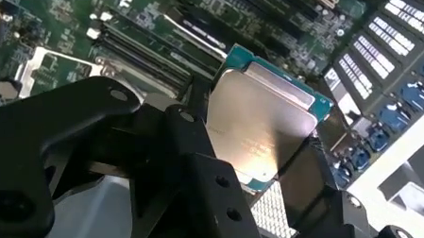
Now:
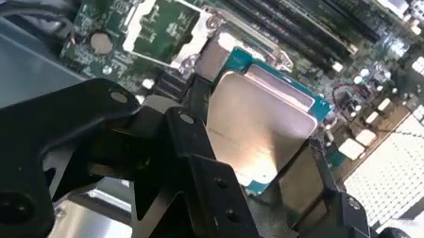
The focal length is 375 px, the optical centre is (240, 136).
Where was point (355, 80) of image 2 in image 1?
hidden
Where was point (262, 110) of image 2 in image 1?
moved
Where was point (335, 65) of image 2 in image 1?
hidden
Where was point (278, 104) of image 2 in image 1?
moved
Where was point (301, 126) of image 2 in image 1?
moved
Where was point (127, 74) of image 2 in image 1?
hidden
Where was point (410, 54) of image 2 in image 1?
hidden
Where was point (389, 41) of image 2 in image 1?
hidden
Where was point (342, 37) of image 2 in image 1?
hidden
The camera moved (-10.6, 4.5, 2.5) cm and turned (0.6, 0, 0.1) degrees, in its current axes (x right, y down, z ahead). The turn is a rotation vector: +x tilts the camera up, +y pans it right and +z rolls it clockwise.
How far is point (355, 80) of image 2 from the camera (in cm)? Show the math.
Same point in image 1: hidden, so can't triangulate
Depth by eye ≈ 36.9 cm
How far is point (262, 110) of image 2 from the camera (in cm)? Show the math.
Same point in image 1: it moved, so can't triangulate
Depth by eye ≈ 13.5 cm
